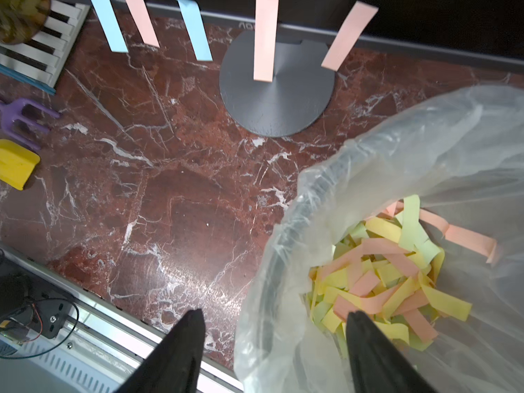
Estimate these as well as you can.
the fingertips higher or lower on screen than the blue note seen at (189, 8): lower
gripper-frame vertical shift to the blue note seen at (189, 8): up by 0.13 m
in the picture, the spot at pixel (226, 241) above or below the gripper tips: above
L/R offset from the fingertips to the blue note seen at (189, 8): left by 0.08 m
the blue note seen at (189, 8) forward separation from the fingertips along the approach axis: 0.21 m
